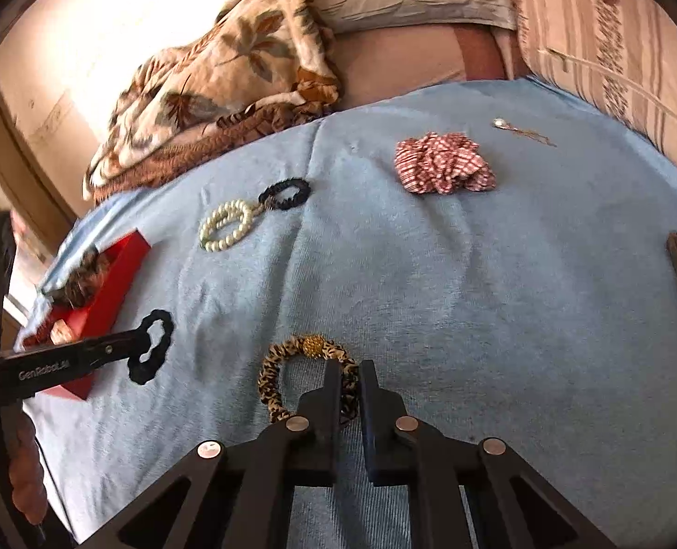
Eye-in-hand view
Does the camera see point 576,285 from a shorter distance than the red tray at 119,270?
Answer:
yes
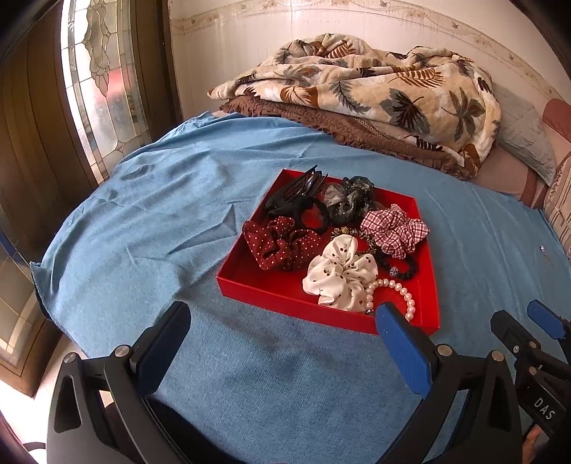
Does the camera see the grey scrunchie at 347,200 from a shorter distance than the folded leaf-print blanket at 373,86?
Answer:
yes
